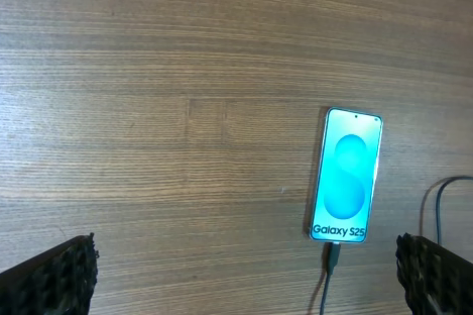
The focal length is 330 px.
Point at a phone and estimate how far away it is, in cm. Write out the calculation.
Position in the image: (348, 168)
Edges: (337, 242), (356, 112)
Apparent span = √((356 − 337)² + (242 − 112)²) = 131 px
Real span ≈ 14.6 cm
Distance = focal length × real span / apparent span = 330 × 14.6 / 131 = 36.8 cm
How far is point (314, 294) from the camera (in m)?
0.365
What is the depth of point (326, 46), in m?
0.363
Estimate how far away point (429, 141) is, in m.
0.403
